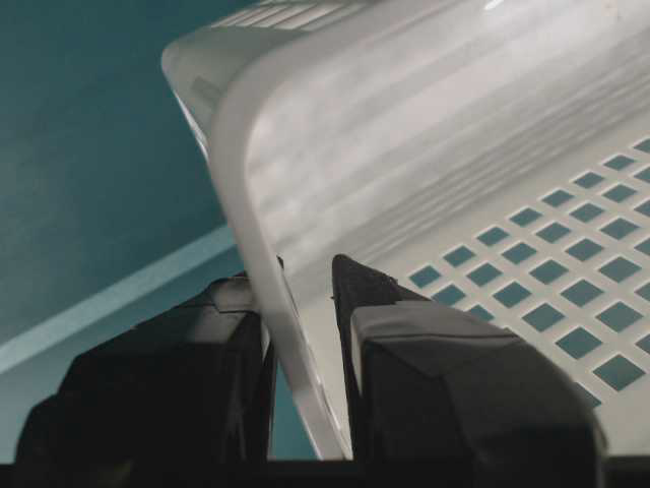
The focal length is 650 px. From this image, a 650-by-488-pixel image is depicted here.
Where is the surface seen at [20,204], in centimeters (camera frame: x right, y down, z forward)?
(-13.1, -1.6, 28.8)

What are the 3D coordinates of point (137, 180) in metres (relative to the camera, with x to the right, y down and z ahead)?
(-0.082, -0.028, 0.300)

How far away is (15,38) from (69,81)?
2.6 centimetres

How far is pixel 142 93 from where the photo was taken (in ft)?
0.94

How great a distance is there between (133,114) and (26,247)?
0.259 ft

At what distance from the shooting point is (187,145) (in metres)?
0.30

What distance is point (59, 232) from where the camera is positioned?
0.978 ft

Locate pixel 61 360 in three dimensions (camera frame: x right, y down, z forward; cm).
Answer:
(-12.5, 6.0, 32.1)

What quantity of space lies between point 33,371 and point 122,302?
56 mm

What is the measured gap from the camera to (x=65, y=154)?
0.29 m

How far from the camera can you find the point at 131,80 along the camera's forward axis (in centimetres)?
28.3

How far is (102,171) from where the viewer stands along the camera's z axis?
294 mm

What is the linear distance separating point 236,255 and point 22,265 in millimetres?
100

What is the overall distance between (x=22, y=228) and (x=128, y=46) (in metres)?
0.10

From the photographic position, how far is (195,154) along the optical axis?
0.30 m

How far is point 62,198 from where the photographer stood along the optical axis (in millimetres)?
293

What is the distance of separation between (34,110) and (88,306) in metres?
0.10

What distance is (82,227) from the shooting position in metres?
0.30
